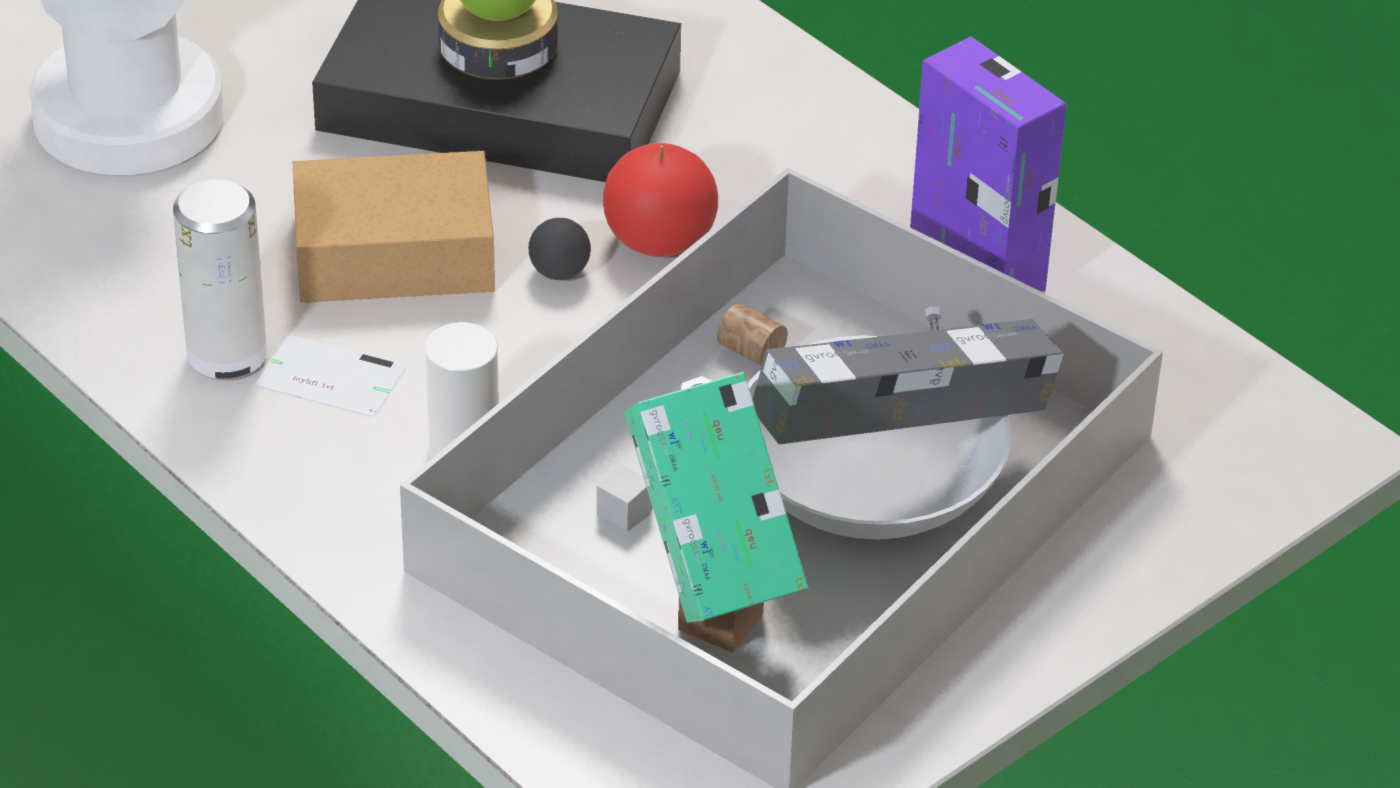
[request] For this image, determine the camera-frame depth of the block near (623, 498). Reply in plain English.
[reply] Close to 2.32 meters.
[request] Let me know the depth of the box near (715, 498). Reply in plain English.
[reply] I'd estimate 2.16 meters.
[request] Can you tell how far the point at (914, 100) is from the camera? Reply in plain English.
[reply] It's 4.03 meters away.
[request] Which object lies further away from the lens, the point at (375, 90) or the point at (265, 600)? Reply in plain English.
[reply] The point at (265, 600) lies farther out.
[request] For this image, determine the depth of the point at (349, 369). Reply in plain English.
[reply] Close to 2.44 meters.
